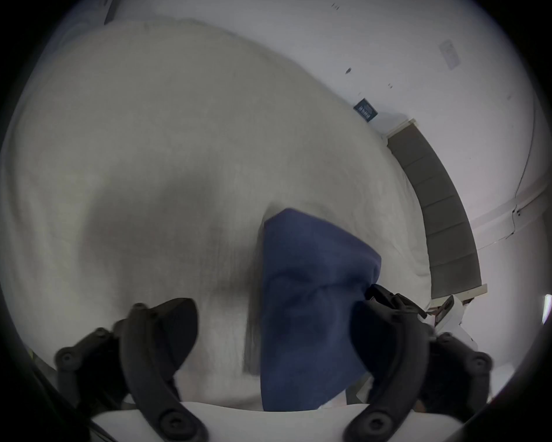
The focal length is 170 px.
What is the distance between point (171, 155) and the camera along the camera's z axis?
127 mm

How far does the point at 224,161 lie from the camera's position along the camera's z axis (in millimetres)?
158

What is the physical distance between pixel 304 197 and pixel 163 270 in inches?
6.80

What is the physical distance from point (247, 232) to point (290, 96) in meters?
0.344

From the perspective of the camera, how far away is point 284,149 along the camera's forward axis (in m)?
0.220

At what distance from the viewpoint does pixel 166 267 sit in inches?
3.92

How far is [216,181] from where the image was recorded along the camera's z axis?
14.6 centimetres

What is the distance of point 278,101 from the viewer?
26.9cm

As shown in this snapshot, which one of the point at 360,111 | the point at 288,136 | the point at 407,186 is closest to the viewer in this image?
the point at 288,136

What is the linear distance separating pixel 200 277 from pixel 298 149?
0.220 metres

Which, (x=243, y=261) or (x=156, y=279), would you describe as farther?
(x=243, y=261)

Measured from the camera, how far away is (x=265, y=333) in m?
0.122

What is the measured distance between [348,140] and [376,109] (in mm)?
875

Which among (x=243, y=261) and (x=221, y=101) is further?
(x=221, y=101)

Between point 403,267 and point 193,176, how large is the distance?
518 millimetres

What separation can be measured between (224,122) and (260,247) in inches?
6.14

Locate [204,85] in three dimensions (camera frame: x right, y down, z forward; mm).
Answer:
(-107, -203, 179)

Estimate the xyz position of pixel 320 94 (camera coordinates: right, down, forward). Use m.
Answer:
(0.167, -0.475, 0.490)

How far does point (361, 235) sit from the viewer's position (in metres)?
0.267

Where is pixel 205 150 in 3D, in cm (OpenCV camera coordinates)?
(-7.2, -7.2, 15.0)

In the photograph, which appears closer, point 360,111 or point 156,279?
point 156,279

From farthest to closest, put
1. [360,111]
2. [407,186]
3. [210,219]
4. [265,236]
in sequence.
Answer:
[360,111], [407,186], [265,236], [210,219]

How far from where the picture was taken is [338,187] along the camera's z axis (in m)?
0.268
